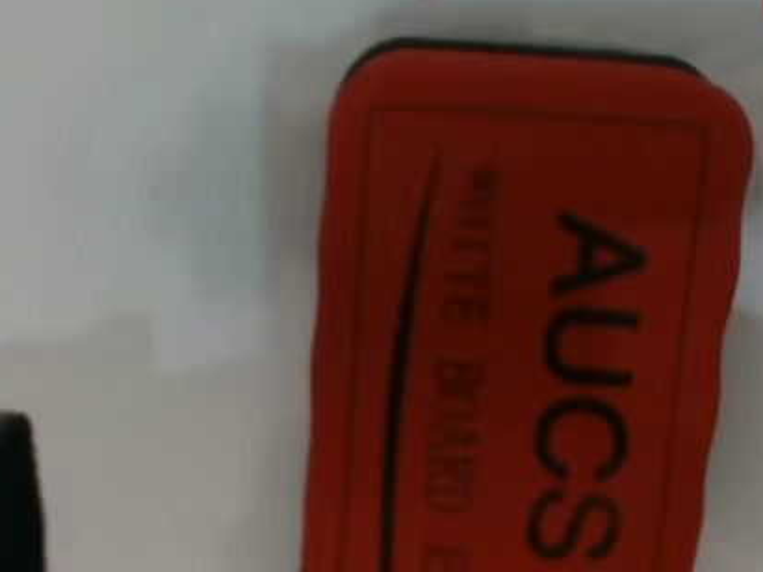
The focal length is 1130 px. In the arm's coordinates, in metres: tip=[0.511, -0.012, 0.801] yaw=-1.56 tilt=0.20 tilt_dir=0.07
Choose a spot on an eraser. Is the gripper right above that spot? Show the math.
Eraser: pixel (539, 359)
Where the gripper would land: (414, 325)
Gap right in the image ≈ 0.018 m
Gap up in the image ≈ -0.005 m
Image right, in the arm's axes = (cos(yaw), sin(yaw)) = (cos(-1.56), sin(-1.56)) = (0.011, -1.000)
Image up, in the arm's axes = (-sin(yaw), cos(yaw)) = (1.000, 0.011)
Move = gap right × image right + gap up × image up = 0.018 × (0.011, -1.000) + (-0.005) × (1.000, 0.011) = (-0.005, -0.018) m
Target = tip + move = (0.511, -0.012) + (-0.005, -0.018) = (0.506, -0.030) m
Distance to move = √((-0.005)² + (-0.018)²) = 0.019 m
Lined up (within 0.02 m)? 0.019 < 0.02, so yes
